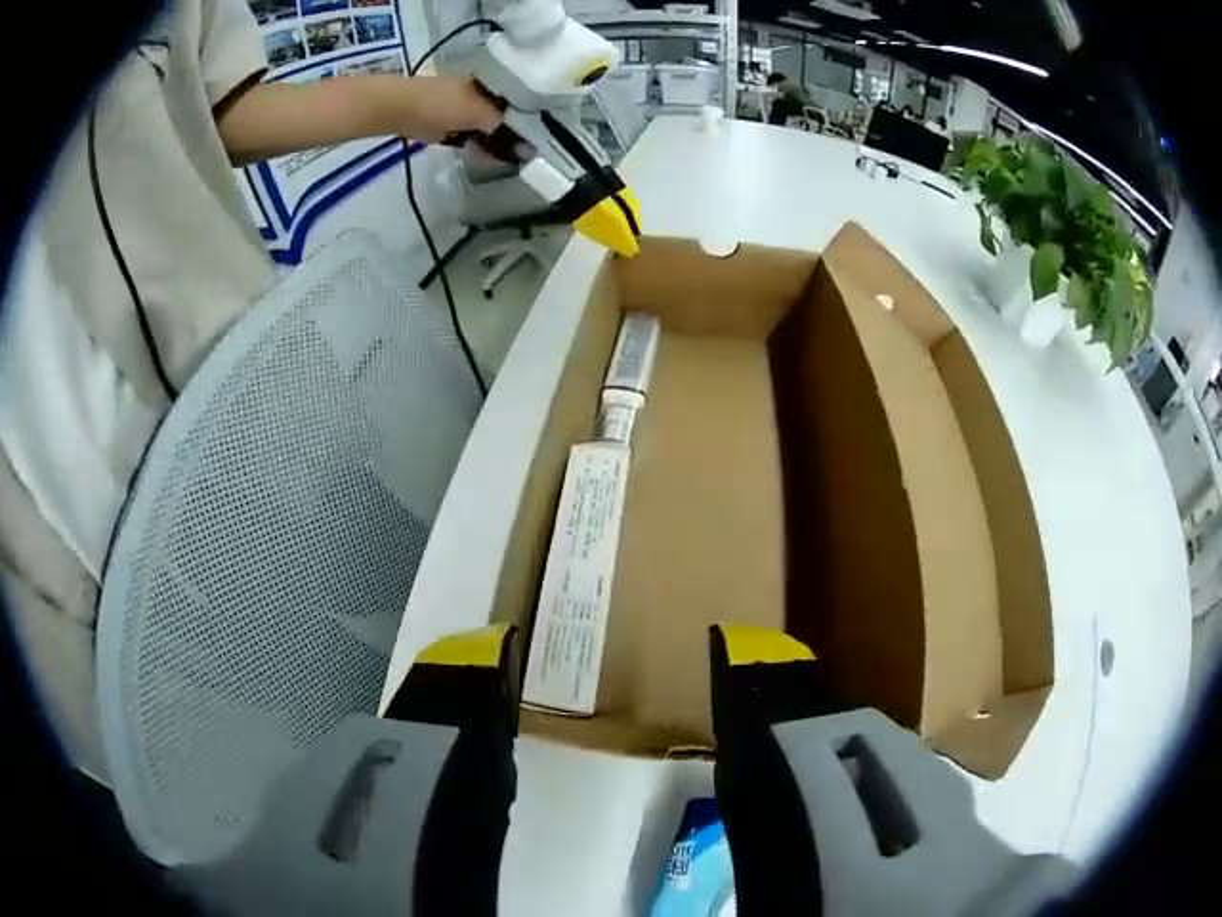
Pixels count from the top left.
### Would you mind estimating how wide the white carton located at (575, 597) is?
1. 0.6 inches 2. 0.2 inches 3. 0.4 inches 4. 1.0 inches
4

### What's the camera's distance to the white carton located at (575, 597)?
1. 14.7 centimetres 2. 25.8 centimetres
1

